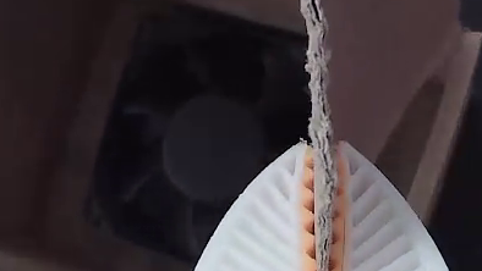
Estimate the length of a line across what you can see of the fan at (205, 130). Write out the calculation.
Actual size ~ 10.2 cm
Endpoints: (167, 252), (240, 20)
Size in the image = sqrt((240 - 167)**2 + (252 - 20)**2) = 243 px
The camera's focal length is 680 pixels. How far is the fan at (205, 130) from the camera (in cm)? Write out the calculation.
Distance from the camera = focal length * actual size / size in the image = 680 * 10.2 / 243 = 28.5 cm
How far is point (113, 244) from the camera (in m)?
0.284
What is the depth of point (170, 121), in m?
0.270
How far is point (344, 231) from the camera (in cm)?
12.2
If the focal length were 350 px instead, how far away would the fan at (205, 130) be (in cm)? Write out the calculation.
Distance from the camera = focal length * actual size / size in the image = 350 * 10.2 / 243 = 14.7 cm
